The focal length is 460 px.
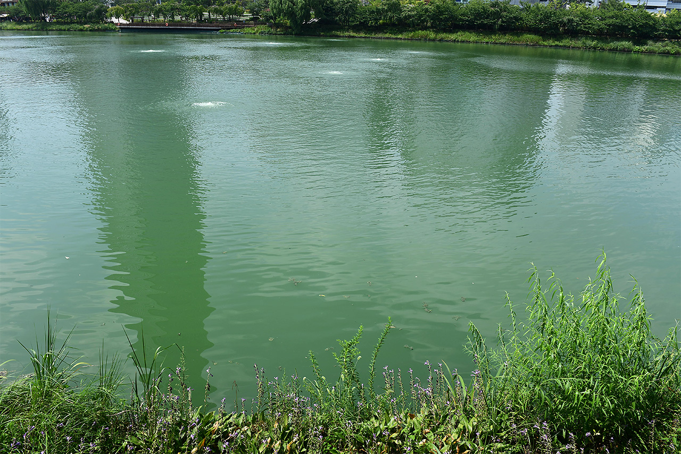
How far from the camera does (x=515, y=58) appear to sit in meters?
33.4

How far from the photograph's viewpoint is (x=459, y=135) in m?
12.5

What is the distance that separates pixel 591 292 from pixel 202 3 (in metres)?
77.7

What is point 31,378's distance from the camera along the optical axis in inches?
142

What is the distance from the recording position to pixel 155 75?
21.4 m

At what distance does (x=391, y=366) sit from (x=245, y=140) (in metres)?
8.43

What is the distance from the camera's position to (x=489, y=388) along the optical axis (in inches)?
132

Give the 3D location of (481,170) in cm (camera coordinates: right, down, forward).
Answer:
(301, -119, 989)

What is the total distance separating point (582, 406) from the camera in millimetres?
2969

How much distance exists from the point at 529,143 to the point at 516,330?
8642mm

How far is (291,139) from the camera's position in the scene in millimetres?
11797

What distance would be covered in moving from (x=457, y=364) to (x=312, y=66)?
24.5m

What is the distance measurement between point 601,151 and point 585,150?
38 centimetres

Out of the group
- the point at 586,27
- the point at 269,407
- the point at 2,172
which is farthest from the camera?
the point at 586,27

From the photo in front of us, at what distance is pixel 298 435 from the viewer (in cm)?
303

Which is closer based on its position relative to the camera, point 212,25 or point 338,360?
point 338,360

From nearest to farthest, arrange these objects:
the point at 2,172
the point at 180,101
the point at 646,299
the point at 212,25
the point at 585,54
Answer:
the point at 646,299 < the point at 2,172 < the point at 180,101 < the point at 585,54 < the point at 212,25

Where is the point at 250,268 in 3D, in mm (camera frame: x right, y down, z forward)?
(-1180, 546, 6082)

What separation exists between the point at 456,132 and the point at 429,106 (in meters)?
3.59

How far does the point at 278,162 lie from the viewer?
998 cm

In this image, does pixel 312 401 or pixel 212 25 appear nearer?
pixel 312 401

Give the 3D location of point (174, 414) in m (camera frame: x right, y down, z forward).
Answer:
(-1.09, 1.24, 3.07)

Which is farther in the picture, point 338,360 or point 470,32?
point 470,32
